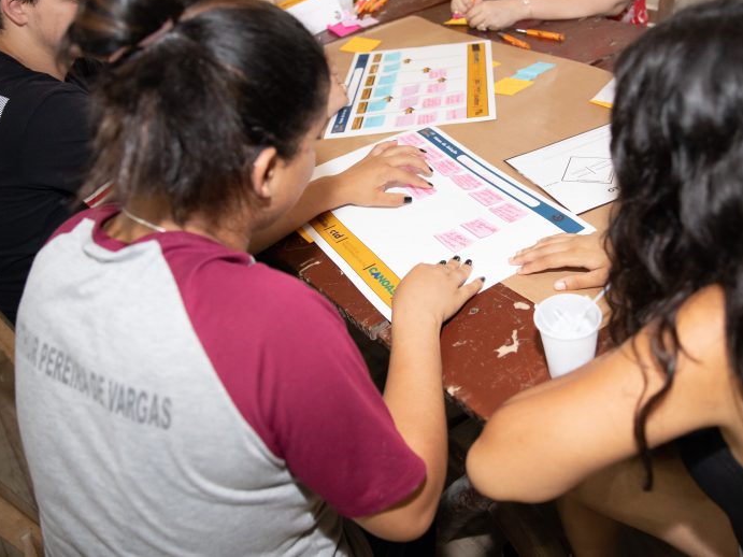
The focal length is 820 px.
distance camera to the spot at (x=40, y=1)	1.429 meters.
farthest of the spot at (x=213, y=436) and the paper worksheet located at (x=437, y=222)	The paper worksheet located at (x=437, y=222).
measured depth of the white plastic cup located at (x=568, y=331)	1.029 meters.
the spot at (x=211, y=109) camera range	0.881 meters.
estimated depth of the spot at (x=654, y=95)	0.869 meters.
